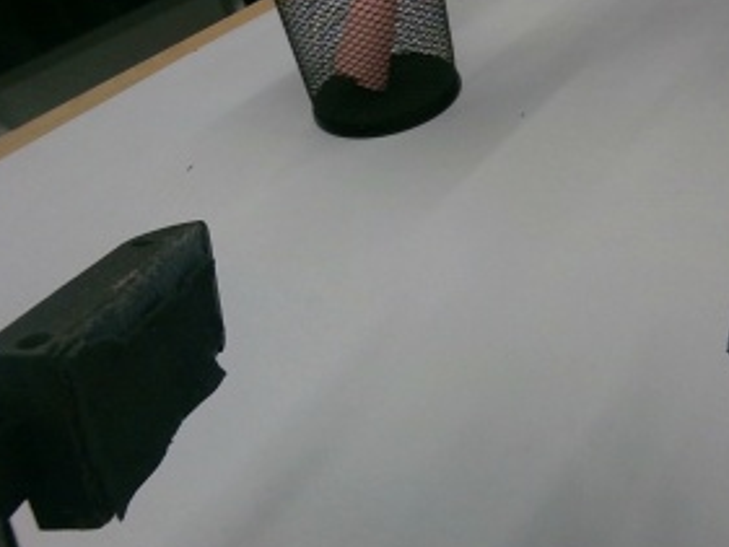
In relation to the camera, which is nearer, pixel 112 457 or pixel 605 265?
pixel 112 457

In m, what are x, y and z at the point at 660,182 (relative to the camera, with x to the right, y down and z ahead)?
(0.118, -0.036, 0.211)

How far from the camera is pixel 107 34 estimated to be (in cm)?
165.2

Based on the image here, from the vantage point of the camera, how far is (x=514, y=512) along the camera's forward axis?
14.0cm

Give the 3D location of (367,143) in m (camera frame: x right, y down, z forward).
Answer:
(0.002, -0.066, 0.287)

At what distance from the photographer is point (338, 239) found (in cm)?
23.8

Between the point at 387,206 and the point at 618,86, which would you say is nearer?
the point at 387,206

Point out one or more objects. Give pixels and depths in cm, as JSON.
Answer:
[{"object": "cup", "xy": [374, 40], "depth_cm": 26.4}]

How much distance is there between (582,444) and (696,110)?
0.577ft

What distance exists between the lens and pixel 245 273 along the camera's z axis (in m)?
0.238

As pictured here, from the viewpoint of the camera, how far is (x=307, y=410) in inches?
7.13

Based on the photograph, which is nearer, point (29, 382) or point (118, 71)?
point (29, 382)

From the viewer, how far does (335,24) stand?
261 mm

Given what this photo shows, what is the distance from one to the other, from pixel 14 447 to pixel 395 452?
0.108m

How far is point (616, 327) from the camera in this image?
0.558ft

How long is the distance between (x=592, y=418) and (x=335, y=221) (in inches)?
5.41

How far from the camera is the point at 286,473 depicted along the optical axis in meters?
0.167

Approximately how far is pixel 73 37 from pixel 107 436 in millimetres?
1828
